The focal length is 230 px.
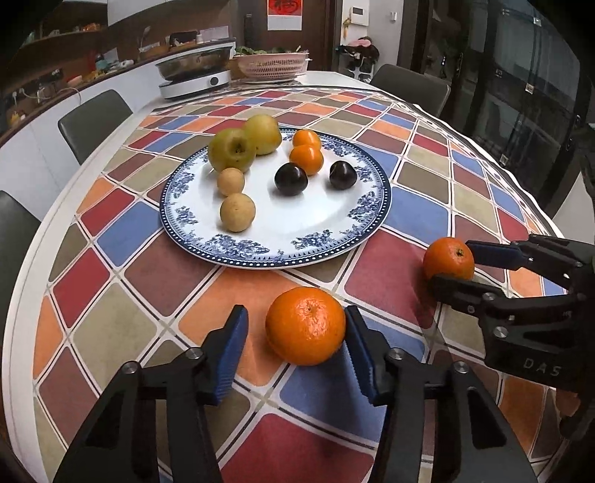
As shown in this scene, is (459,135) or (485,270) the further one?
(459,135)

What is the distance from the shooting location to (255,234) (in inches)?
6.47

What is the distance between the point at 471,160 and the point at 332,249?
14.86 inches

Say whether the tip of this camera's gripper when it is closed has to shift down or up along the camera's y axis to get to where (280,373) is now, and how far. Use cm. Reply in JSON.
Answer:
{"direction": "down", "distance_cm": 3.1}

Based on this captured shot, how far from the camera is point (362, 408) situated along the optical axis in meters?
0.098

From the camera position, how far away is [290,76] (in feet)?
1.901

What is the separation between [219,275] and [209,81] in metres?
0.655

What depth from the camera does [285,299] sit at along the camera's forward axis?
107 millimetres

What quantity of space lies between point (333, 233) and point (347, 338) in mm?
78

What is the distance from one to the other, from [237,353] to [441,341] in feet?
0.410

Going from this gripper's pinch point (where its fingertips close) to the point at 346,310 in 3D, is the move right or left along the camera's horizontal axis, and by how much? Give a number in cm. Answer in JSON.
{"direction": "right", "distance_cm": 2.7}

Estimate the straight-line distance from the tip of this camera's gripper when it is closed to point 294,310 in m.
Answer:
0.031

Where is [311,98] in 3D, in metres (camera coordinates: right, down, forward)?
(0.039, -0.358, 0.442)

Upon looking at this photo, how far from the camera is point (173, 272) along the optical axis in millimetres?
150

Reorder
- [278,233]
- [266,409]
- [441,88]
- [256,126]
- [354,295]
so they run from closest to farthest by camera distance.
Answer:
1. [266,409]
2. [354,295]
3. [278,233]
4. [256,126]
5. [441,88]

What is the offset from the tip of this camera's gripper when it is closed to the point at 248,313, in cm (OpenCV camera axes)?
(-2.8, 0.2, 0.3)

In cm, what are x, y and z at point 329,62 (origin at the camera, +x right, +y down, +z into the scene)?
(34.4, -188.7, 166.9)

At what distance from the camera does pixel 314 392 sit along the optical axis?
10.5cm

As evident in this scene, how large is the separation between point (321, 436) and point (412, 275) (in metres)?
0.123

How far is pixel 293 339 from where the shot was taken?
96 mm

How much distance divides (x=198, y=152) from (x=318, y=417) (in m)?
0.280

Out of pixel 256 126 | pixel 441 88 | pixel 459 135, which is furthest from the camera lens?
pixel 441 88

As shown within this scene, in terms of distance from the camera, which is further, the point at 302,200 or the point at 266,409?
the point at 302,200

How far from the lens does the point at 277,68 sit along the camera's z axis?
52.2cm

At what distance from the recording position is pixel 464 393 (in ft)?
0.159

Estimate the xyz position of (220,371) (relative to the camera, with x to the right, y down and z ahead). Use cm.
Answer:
(-2.7, 4.3, 7.1)

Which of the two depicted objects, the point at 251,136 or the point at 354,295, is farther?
the point at 251,136
